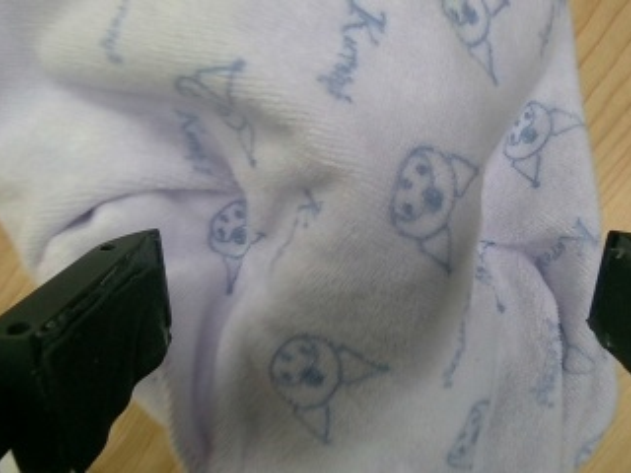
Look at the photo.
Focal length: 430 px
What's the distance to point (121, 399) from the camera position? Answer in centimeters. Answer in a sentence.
Point (121, 399) sits 7.3 cm from the camera.
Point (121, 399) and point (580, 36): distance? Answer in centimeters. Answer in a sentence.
Measured point to point, point (121, 399) and point (580, 36) are 20.8 cm apart.
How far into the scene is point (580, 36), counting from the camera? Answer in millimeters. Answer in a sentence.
The depth of point (580, 36) is 173 mm.
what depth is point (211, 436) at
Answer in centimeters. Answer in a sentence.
The distance from the camera to point (211, 436) is 10.1 cm.
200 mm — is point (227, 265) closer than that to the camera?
Yes
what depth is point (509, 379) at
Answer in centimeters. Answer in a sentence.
The z-distance from the camera to point (509, 379) is 12.1 cm.
